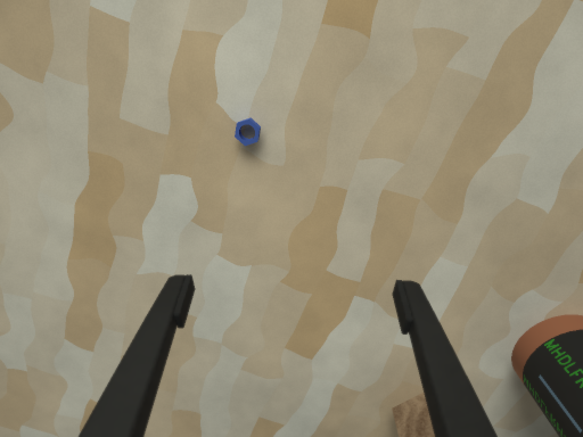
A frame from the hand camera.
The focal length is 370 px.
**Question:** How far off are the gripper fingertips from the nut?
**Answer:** 4.7 inches.

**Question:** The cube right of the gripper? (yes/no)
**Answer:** Yes.

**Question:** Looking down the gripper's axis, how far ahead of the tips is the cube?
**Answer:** 1.8 inches.

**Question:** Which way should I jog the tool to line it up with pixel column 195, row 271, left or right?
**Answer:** Left.

